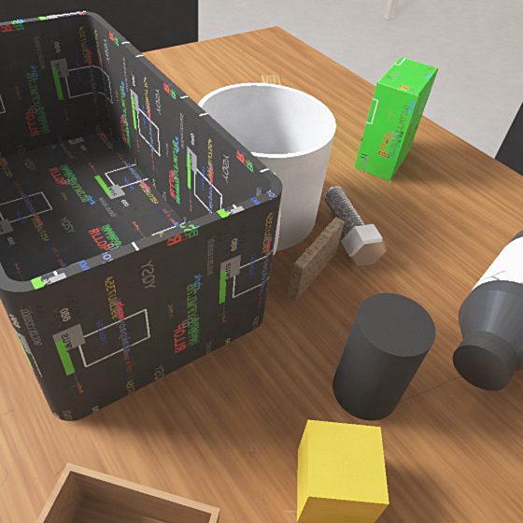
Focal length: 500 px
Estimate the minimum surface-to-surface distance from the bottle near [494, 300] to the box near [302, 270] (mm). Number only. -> 88
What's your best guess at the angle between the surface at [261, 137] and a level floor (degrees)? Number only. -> 90
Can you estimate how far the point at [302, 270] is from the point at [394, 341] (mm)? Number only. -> 85
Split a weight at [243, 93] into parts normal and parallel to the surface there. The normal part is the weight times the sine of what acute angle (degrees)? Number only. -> 0
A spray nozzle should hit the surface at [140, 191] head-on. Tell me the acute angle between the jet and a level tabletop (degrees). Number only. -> 90
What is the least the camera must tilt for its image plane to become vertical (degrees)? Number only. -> 46
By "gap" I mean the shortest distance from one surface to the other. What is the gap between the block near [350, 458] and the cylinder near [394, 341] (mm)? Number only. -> 20
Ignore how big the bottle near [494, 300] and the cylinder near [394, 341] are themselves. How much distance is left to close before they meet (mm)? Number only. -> 27
